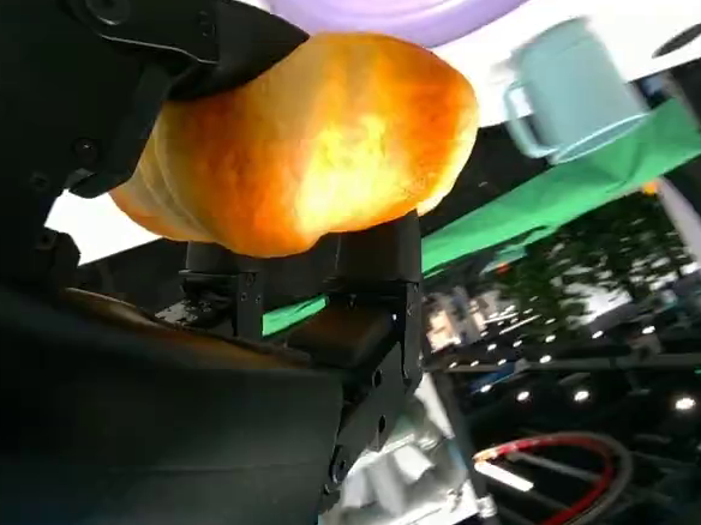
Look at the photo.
Looking at pixel (301, 264) and pixel (502, 412), what sits nearer the lens is pixel (301, 264).
Pixel (695, 42) lies at roughly 562 mm from the camera.
In terms of distance to the camera, between the mug at (569, 86) and pixel (621, 282) the larger belongs to pixel (621, 282).
In the depth comparison of pixel (485, 402) and pixel (484, 210), the closer one is pixel (484, 210).
Pixel (613, 77) sits 370 mm from the camera.
In the real scene, pixel (695, 42) and the mug at (569, 86) are separated by 330 mm, point to point.
A straight line from pixel (502, 412) to pixel (621, 282) would be 1721 mm long.
